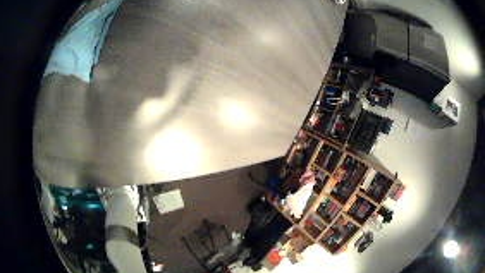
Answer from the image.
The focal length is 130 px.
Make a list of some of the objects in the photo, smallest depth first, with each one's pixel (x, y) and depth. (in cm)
1. white box: [167, 201]; 103.4 cm
2. small black object: [362, 244]; 121.4 cm
3. wooden cube bookshelf: [351, 188]; 160.4 cm
4. black chair: [205, 244]; 170.0 cm

